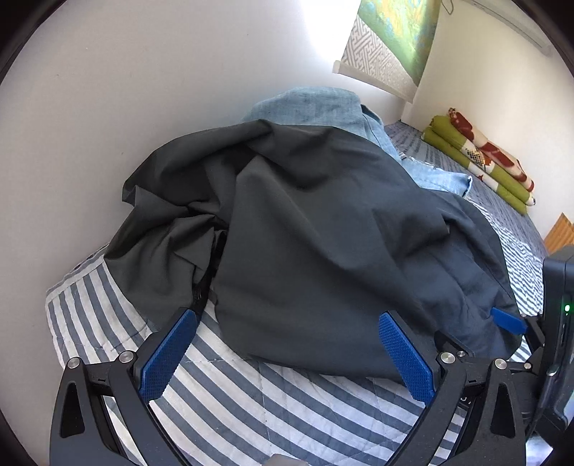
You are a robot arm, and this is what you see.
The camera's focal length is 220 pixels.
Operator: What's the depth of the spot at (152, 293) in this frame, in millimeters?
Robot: 142
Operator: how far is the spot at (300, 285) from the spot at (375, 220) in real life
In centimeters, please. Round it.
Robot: 8
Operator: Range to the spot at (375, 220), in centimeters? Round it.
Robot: 16
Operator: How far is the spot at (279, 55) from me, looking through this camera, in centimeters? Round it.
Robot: 25
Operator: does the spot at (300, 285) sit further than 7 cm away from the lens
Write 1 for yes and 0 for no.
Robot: 1
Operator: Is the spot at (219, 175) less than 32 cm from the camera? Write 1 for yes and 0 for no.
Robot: 1
